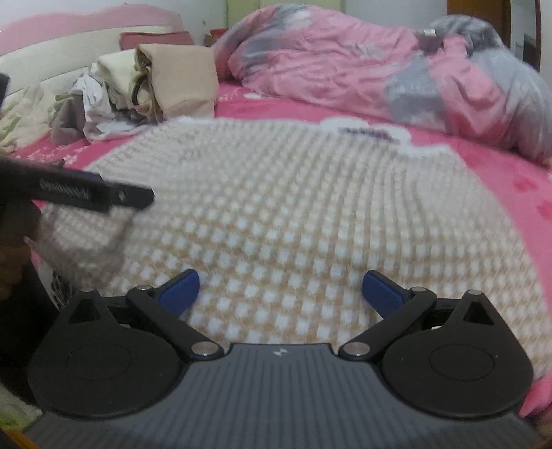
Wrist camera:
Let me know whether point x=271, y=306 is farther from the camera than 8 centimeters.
Yep.

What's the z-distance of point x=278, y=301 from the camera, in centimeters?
13.6

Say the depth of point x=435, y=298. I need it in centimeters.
7.8

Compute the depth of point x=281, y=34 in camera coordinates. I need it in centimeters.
82.0

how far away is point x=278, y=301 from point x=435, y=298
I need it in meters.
0.084

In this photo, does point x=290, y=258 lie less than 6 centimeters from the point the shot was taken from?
Nope.

